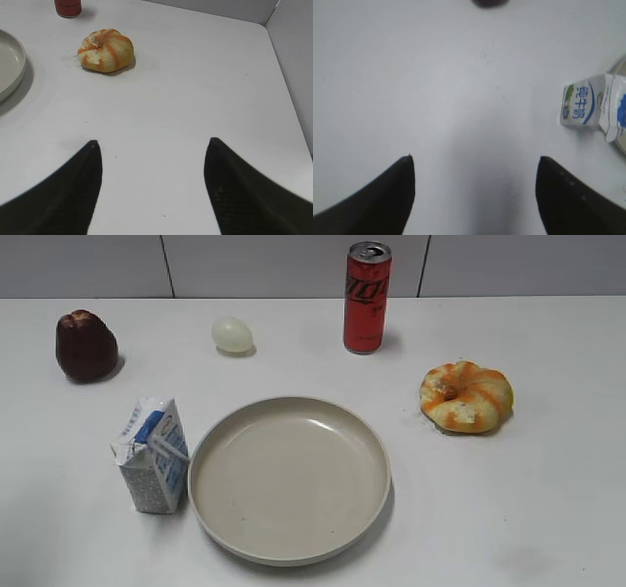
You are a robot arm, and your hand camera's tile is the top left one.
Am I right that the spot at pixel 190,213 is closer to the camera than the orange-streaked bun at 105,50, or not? yes
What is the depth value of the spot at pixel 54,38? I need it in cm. 50.2 cm
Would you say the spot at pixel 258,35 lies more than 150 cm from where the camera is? no
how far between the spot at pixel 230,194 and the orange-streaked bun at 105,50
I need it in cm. 37.4 cm
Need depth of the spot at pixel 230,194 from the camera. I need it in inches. 3.7 in
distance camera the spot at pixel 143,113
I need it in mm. 394 mm
